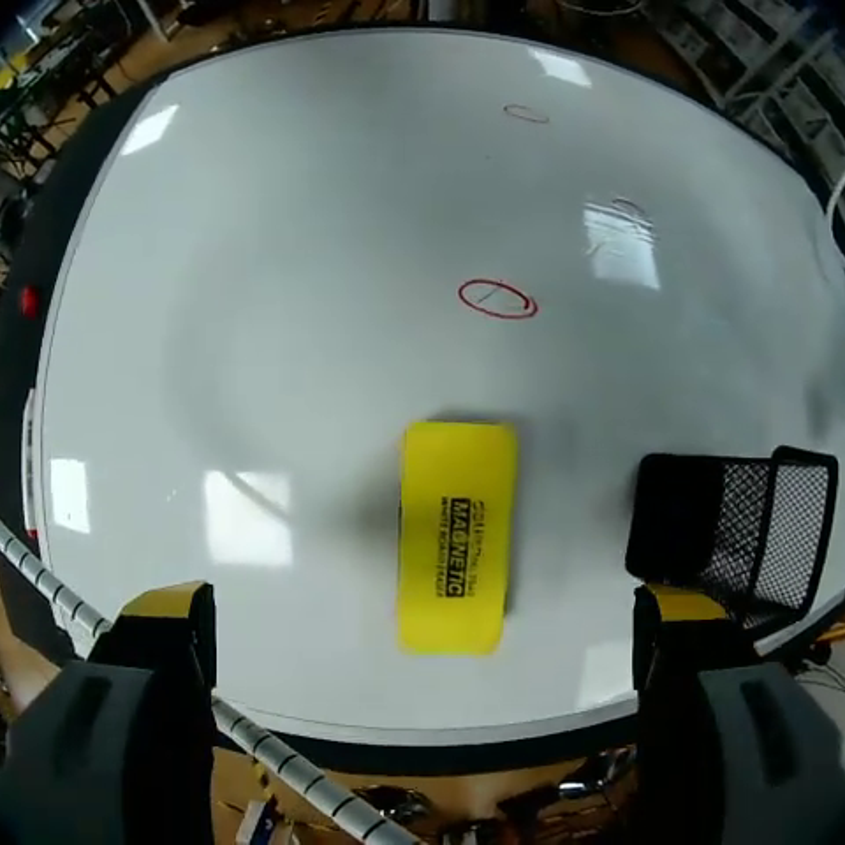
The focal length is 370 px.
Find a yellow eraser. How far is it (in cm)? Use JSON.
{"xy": [460, 465], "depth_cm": 15.9}
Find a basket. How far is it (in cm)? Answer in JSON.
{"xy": [734, 529], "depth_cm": 14.2}
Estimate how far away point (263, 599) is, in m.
0.18
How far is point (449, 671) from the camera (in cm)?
17.8
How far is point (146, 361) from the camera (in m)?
0.18
